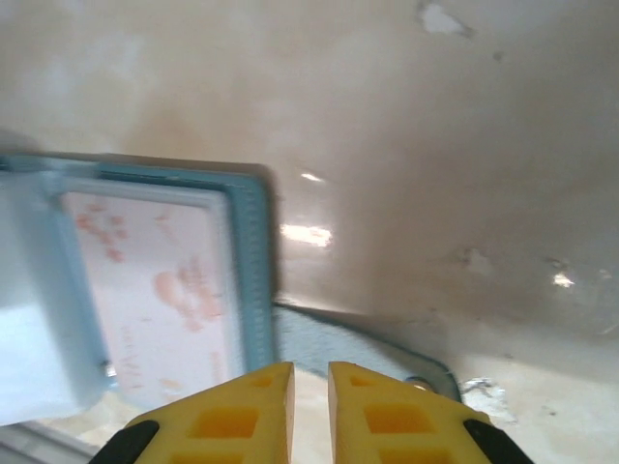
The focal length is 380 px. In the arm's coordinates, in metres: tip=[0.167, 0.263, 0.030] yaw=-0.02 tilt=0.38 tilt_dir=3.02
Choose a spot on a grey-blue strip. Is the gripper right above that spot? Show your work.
Grey-blue strip: pixel (339, 353)
Spot straight below the gripper: (339, 326)
Gap right in the image: about 0.000 m
Gap up in the image: about -0.009 m
Image right, in the arm's axes = (cos(yaw), sin(yaw)) = (cos(-0.02), sin(-0.02)) = (1.000, -0.020)
Image up, in the arm's axes = (-sin(yaw), cos(yaw)) = (0.020, 1.000)
Move = gap right * image right + gap up * image up = 0.000 * (1.000, -0.020) + (-0.009) * (0.020, 1.000) = (0.000, -0.009) m
New position = tip + move = (0.167, 0.263) + (0.000, -0.009) = (0.167, 0.254) m
Distance to move = sqrt(0.000^2 + (-0.009)^2) = 0.009 m
Lined up (within 0.02 m)? 0.009 < 0.02, so yes
